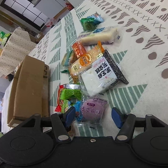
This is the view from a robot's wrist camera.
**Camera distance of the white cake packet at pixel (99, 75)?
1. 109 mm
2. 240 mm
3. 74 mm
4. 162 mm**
4

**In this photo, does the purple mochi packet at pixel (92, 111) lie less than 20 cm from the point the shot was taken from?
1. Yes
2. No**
1

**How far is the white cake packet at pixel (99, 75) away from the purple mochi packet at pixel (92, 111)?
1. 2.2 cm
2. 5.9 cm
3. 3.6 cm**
2

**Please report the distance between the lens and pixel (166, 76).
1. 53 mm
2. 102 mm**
2

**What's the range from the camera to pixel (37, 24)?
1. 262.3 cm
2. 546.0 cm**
1

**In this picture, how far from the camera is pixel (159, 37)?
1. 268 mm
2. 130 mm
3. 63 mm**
2

